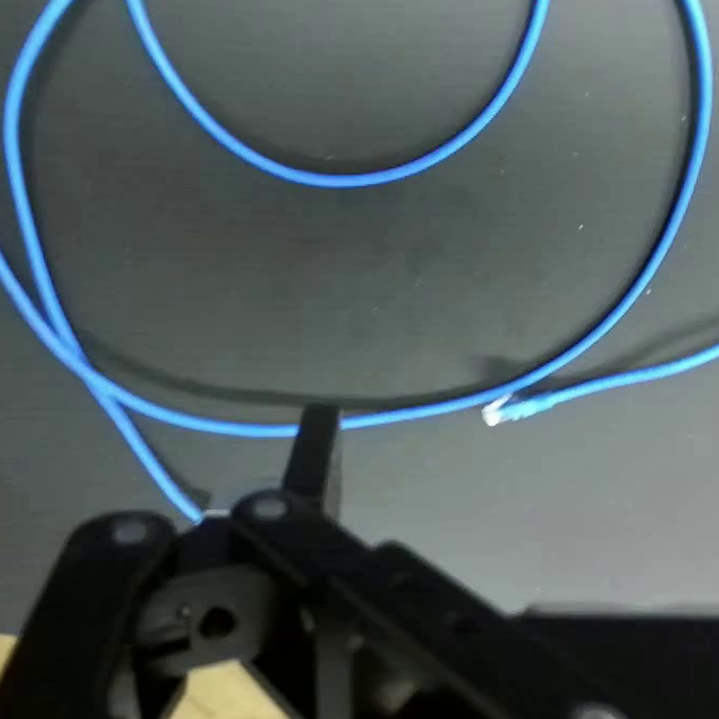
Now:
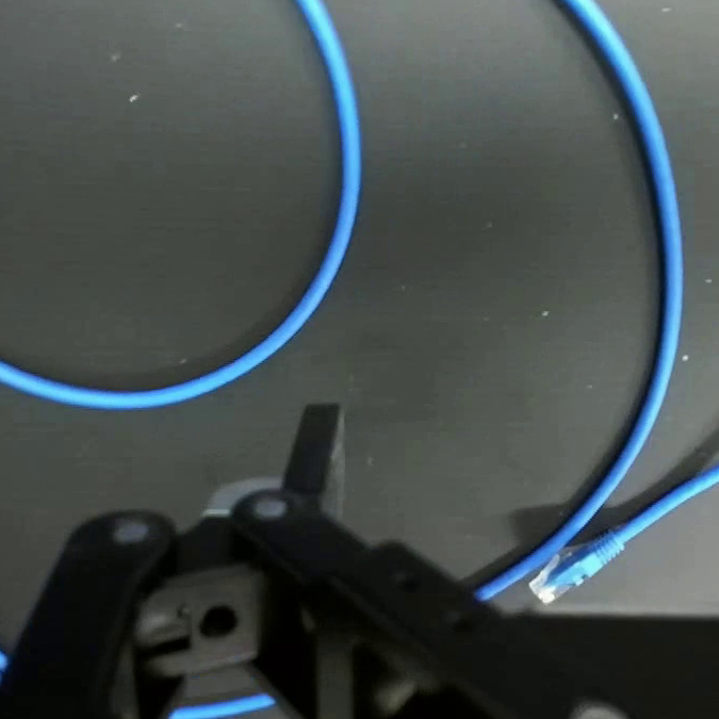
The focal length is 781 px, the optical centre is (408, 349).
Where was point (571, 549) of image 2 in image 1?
[519, 394]
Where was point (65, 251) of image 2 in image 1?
[289, 44]
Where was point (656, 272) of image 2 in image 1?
[659, 227]
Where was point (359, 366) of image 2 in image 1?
[445, 213]
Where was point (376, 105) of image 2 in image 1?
[548, 43]
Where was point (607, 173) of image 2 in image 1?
[662, 151]
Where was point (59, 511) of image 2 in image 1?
[173, 232]
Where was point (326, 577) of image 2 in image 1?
on the gripper
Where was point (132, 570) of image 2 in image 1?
on the gripper
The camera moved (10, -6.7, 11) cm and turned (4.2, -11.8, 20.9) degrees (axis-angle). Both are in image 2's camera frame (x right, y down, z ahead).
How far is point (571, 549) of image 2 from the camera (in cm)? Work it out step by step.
Match in image 1: (519, 394)
Lens distortion: small
With the camera's turn undone = (519, 394) rotated by (-4.2, 11.8, -20.9) degrees = (708, 379)
Parallax in y = 379 - 549 = -170 px
Pixels from centre = 379 - 349 = 30 px
Depth = (focal length · move down - pixels from centre · move ahead) / parallax = (781 · (-6.7) - 30 · 11) / (-170) = (-5232.7 - 330) / (-170) = -5562.7 / (-170) = 32.7 cm
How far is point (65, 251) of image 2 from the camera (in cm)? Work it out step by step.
Match in image 1: (289, 44)
Lens distortion: small
With the camera's turn undone = (289, 44) rotated by (-4.2, 11.8, -20.9) degrees = (362, 144)
Parallax in x = 362 - 65 = 297 px
Pixels from centre = 362 - 408 = -46 px
Depth = (focal length · move right - pixels from centre · move ahead) / parallax = (781 · 10 - (-46) · 11) / 297 = (7810 - (-506)) / 297 = 8316 / 297 = 28.0 cm
